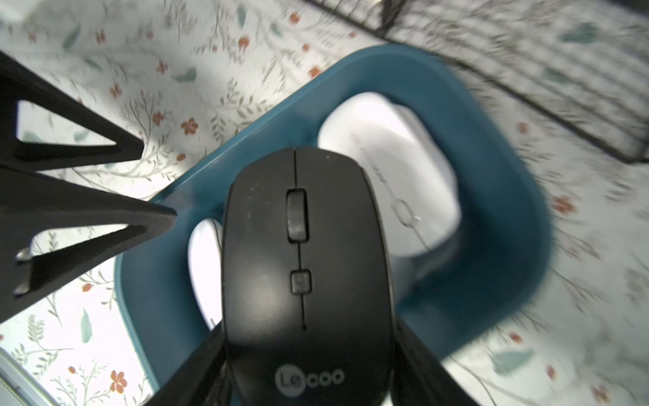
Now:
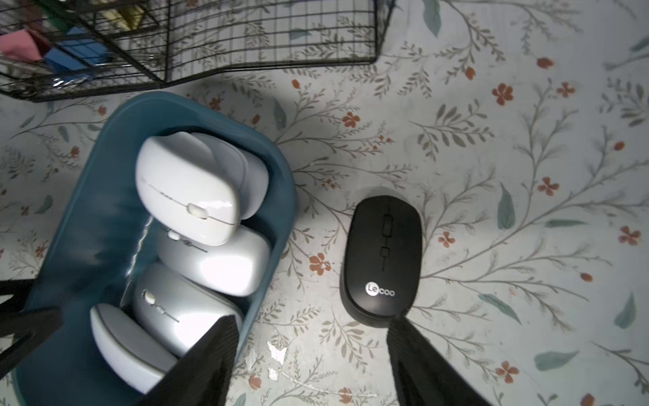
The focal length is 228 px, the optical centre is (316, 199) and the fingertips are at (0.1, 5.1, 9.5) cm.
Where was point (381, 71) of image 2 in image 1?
[627, 177]
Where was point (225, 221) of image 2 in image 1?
[425, 243]
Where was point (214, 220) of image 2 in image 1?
[415, 234]
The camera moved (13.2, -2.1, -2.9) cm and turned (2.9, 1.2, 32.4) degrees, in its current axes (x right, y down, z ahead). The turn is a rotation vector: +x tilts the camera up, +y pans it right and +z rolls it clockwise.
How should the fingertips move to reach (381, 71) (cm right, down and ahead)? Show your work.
Match in image 1: (627, 177)
Lens distortion: small
Without the rotation = (627, 177) rotated by (-2.9, -1.2, -32.4) degrees = (554, 34)
Shift in x = 554 - 381 = 173 px
Pixels from centre = 554 - 316 = 238 px
Depth = (focal length * move right - pixels from centre * move ahead) / shift = (228 * 13.2 - 238 * (-2.9)) / 173 = (3009.6 - (-690.2)) / 173 = 3699.8 / 173 = 21.4 cm
Right of the camera ~ 6.1 cm
Down from the camera ~ -11.3 cm
Offset = (right, down, depth) - fingertips = (6.1, -11.3, 21.4) - (0.1, 5.1, 9.5) = (6.0, -16.4, 11.9) cm
Is that point where the fingertips would close? no
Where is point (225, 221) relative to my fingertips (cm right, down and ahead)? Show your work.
Match in image 1: (425, 243)
Lens distortion: small
Without the rotation = (425, 243) rotated by (-2.9, -1.2, -32.4) degrees = (430, 190)
Shift in x = 430 - 225 = 205 px
Pixels from centre = 430 - 316 = 114 px
Depth = (focal length * move right - pixels from centre * move ahead) / shift = (228 * 13.2 - 114 * (-2.9)) / 205 = (3009.6 - (-330.6)) / 205 = 3340.2 / 205 = 16.3 cm
Right of the camera ~ -6.5 cm
Down from the camera ~ 1.4 cm
Offset = (right, down, depth) - fingertips = (-6.5, 1.4, 16.3) - (0.1, 5.1, 9.5) = (-6.6, -3.7, 6.8) cm
Is that point where the fingertips would close? no
